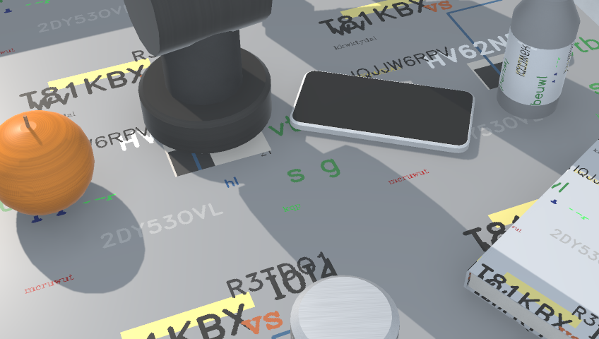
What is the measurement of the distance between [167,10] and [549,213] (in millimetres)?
301

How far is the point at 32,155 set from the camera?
1.939ft

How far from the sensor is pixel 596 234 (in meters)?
0.596

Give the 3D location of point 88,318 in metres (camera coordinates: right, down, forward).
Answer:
(-0.141, 0.100, 0.575)

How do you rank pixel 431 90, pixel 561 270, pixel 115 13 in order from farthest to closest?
pixel 115 13, pixel 431 90, pixel 561 270

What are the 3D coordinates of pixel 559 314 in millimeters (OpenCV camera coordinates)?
(166, 93, 550)

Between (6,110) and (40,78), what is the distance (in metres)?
0.046

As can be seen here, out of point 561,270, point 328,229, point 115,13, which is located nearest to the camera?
point 561,270

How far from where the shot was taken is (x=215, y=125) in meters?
0.660

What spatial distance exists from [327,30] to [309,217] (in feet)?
0.749

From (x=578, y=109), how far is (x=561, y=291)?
0.210 meters

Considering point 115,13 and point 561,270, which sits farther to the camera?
point 115,13

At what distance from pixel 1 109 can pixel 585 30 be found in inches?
20.56

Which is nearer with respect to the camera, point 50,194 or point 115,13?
point 50,194

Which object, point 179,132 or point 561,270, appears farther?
point 179,132

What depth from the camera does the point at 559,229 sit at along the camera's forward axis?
600mm

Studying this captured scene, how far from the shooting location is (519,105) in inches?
27.61

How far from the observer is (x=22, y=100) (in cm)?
73.1

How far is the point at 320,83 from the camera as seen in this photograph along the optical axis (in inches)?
28.72

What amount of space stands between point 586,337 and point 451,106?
0.237m

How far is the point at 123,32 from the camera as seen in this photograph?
2.613ft

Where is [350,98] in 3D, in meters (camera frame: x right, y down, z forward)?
(0.042, -0.059, 0.716)

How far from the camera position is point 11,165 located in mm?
591
